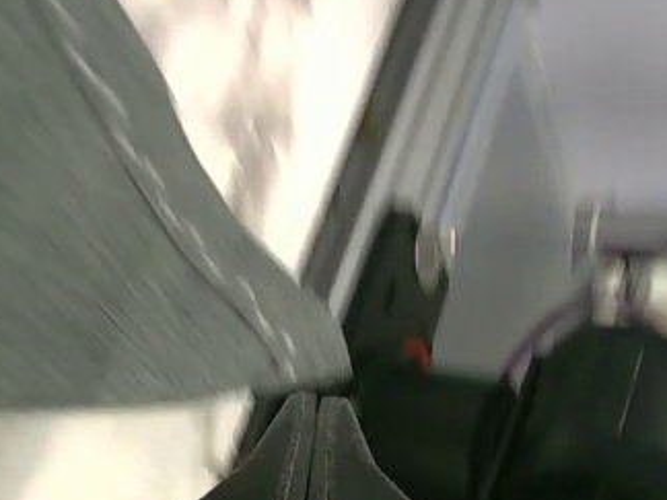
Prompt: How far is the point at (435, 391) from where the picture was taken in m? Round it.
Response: I'd estimate 0.31 m.

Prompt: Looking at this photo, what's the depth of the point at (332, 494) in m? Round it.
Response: Its depth is about 0.09 m.

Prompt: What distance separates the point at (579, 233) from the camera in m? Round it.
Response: I'd estimate 0.65 m.

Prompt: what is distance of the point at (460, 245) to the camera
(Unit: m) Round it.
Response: 0.44 m or so.

